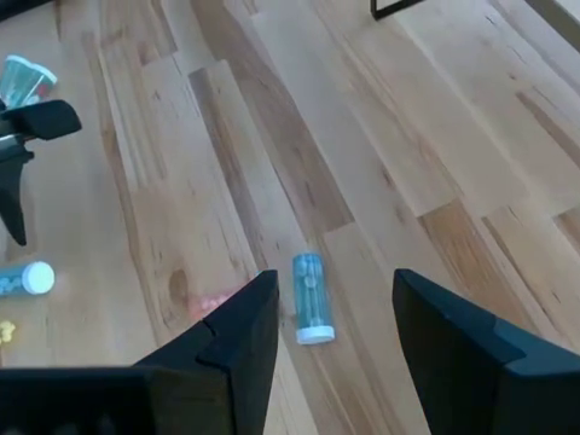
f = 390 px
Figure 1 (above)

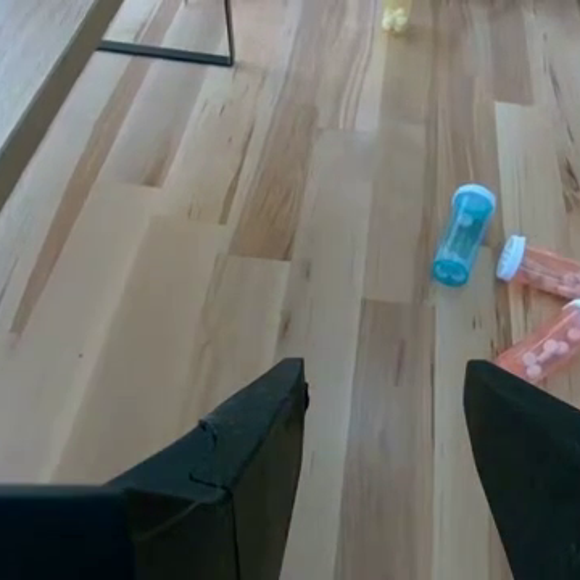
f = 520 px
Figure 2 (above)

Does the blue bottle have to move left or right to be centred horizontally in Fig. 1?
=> right
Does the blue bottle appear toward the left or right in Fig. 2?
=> right
